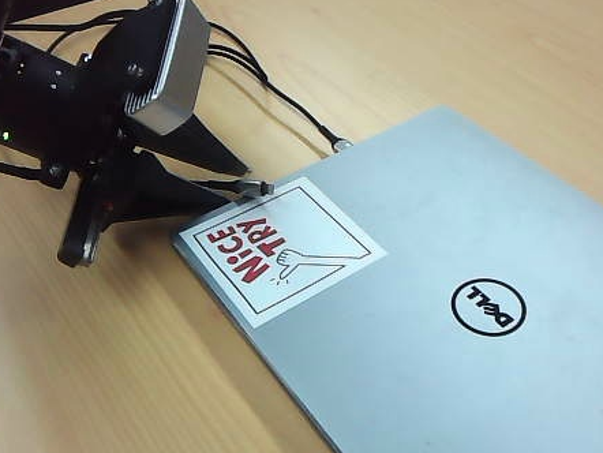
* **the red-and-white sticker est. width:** 0.089 m
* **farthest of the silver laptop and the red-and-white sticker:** the red-and-white sticker
